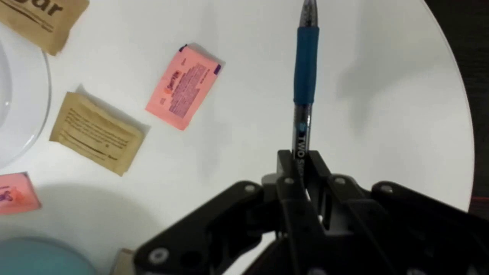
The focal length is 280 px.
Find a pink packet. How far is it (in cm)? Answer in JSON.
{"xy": [189, 77], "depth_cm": 20.8}
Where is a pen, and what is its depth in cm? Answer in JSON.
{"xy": [308, 31], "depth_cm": 14.2}
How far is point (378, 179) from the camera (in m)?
0.249
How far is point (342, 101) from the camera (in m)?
0.220
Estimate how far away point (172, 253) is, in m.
0.084
